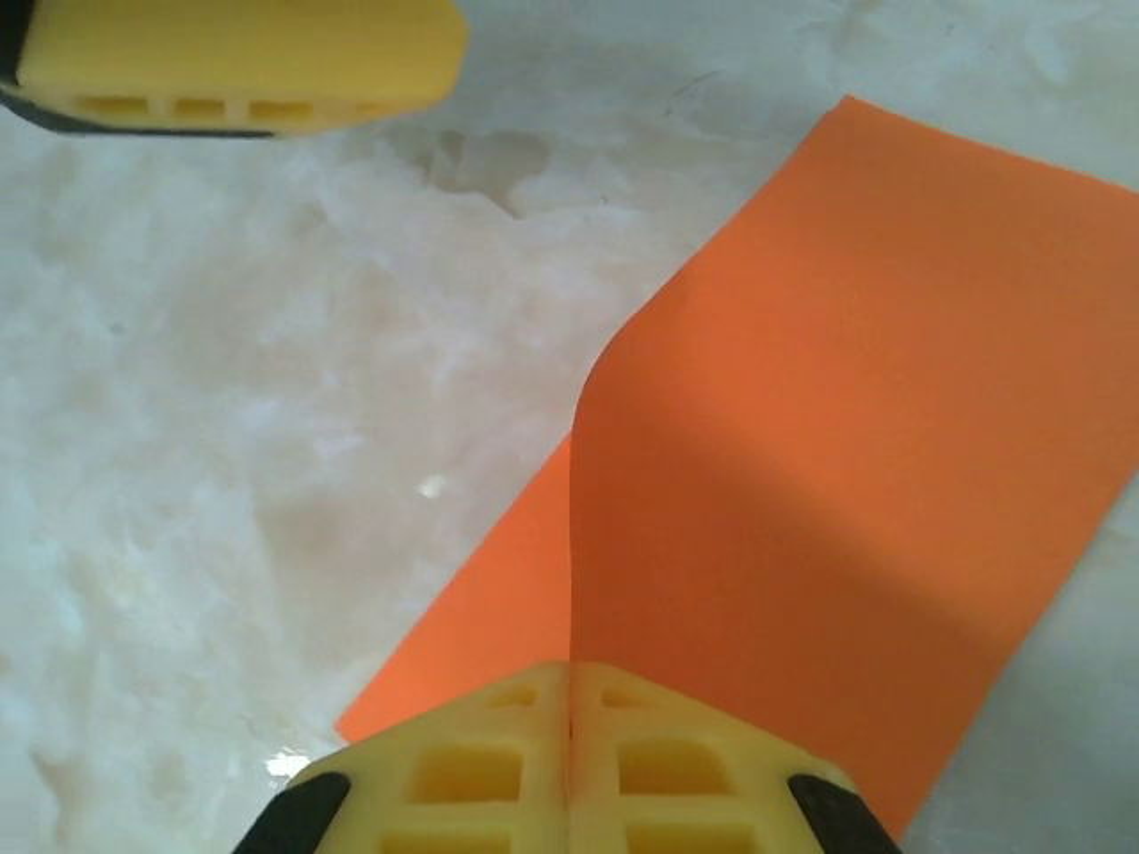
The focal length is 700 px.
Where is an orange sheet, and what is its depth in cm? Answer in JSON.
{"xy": [856, 443], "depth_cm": 14.2}
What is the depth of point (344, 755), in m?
0.07
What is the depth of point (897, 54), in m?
0.18
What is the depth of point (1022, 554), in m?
0.13
